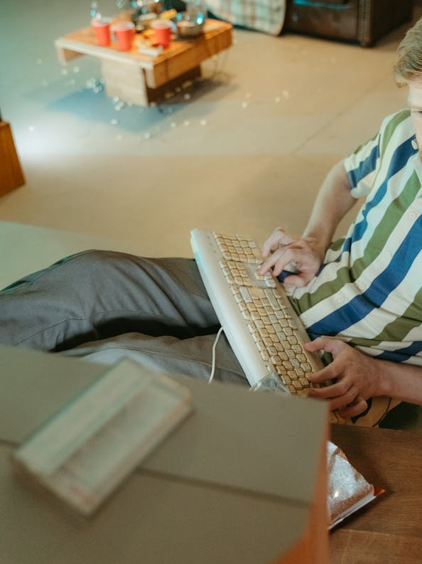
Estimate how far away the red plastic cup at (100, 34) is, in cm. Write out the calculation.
Edges: (100, 18), (102, 46)
True size ≈ 14.3 cm
Size in the image = √((102 − 100)² + (46 − 18)²) = 28 px
Focal length ≈ 680 px
Depth = focal length × true size ÷ size in the image = 680 × 14.3 ÷ 28 = 347.3 cm
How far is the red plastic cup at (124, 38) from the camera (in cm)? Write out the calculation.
Edges: (123, 22), (123, 51)
True size ≈ 14.5 cm
Size in the image = 51 − 22 = 29 px
Depth = focal length × true size ÷ size in the image = 680 × 14.5 ÷ 29 = 340.0 cm
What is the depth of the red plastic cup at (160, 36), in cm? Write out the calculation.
Edges: (163, 20), (163, 48)
True size ≈ 13.8 cm
Size in the image = 48 − 20 = 28 px
Depth = focal length × true size ÷ size in the image = 680 × 13.8 ÷ 28 = 335.1 cm
